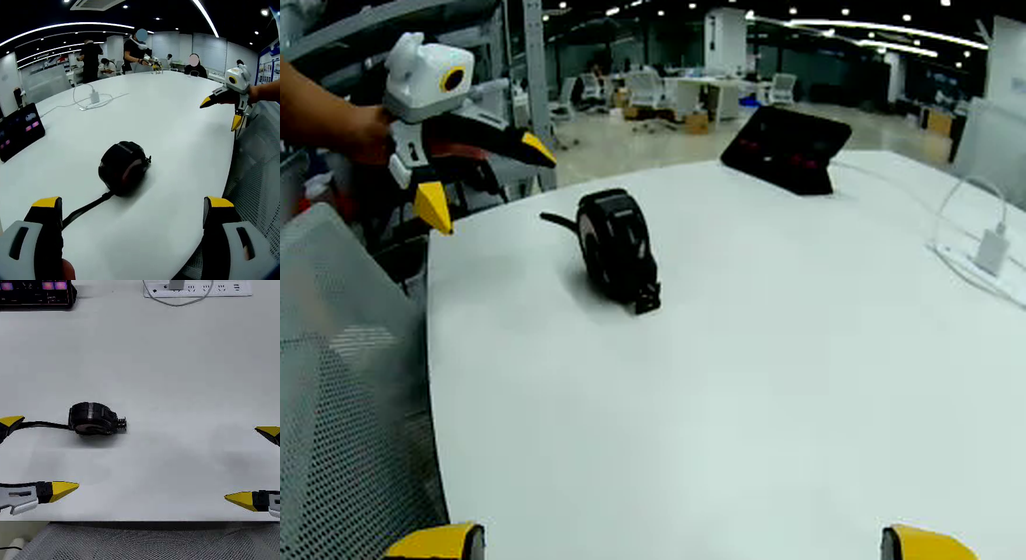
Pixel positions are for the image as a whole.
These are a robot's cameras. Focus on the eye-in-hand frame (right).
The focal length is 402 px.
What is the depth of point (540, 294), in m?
0.355
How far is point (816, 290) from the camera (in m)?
0.358
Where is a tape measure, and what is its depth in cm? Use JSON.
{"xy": [619, 249], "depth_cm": 31.5}
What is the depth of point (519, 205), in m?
0.554
